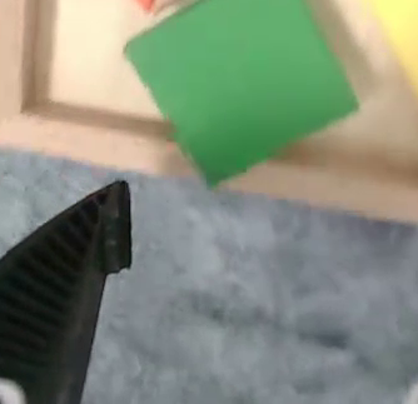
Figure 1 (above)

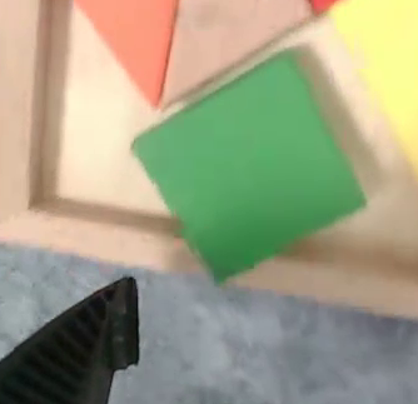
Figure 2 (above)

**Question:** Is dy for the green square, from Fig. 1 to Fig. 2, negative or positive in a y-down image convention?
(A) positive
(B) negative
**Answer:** A

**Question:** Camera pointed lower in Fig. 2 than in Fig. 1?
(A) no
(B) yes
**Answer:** A

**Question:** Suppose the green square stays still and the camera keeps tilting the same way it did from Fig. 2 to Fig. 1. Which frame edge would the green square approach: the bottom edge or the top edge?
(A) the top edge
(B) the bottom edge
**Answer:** A

